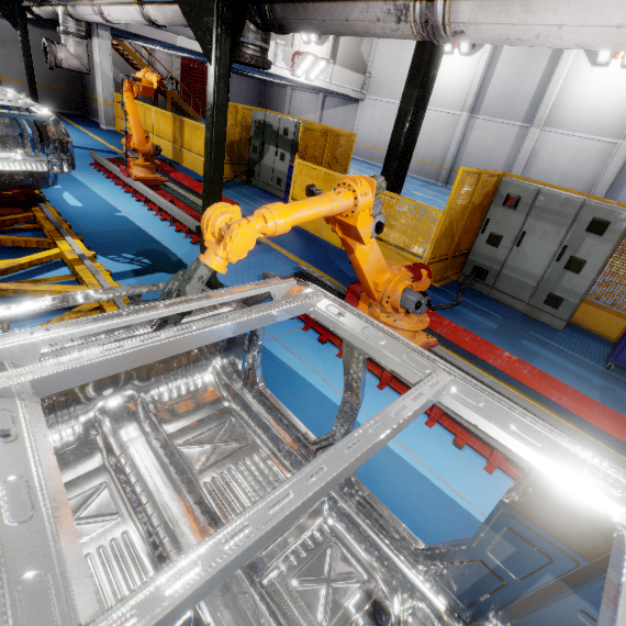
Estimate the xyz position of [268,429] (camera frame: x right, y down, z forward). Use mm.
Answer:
(-335, 885, 2699)

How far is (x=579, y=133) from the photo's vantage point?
16682 millimetres

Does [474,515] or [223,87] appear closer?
[474,515]

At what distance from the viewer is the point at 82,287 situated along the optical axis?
4.33 m

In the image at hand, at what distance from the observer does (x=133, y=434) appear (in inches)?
94.9

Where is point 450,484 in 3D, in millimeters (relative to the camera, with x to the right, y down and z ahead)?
(1211, 1503, 3097)

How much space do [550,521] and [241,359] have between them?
2.17 m

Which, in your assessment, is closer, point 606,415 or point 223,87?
point 606,415

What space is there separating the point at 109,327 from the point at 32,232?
6010 mm

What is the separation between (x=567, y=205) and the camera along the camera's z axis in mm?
5809

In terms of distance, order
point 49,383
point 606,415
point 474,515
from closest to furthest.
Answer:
point 49,383
point 474,515
point 606,415

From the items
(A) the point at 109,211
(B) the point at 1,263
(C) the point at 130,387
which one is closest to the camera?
(C) the point at 130,387

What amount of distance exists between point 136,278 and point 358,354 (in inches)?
173

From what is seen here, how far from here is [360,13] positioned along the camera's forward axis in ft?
9.19

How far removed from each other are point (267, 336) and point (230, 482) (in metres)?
2.24

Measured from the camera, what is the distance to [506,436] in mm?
1136

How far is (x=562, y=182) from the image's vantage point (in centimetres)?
1762

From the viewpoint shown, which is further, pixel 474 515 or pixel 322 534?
pixel 474 515

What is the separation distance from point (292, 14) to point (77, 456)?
4.12 metres

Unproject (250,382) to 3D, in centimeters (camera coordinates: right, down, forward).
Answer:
(-50, 56, 285)

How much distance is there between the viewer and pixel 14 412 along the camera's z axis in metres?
0.87

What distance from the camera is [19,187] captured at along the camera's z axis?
599cm

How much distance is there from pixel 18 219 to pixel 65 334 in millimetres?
6188
